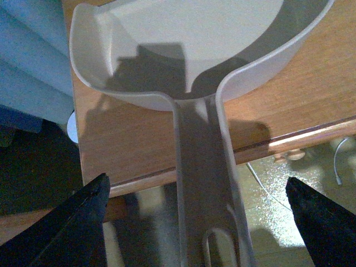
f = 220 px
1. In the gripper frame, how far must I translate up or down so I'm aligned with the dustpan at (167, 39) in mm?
Target offset 42 millimetres up.
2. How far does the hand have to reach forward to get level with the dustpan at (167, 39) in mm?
Around 169 millimetres forward.
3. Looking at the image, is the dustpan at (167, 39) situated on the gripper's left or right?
Left, no doubt.
